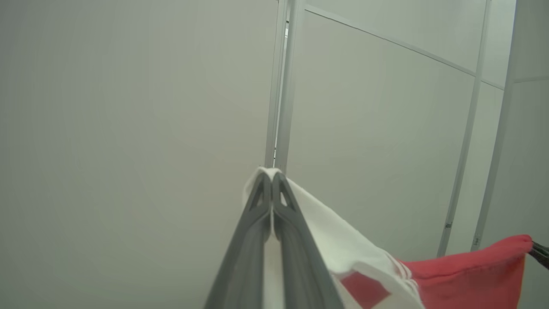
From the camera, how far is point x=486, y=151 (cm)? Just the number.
87.3
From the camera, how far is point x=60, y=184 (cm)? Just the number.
42.4
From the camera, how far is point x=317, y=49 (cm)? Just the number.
58.2
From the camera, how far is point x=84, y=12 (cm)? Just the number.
39.2
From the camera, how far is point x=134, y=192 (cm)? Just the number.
49.1
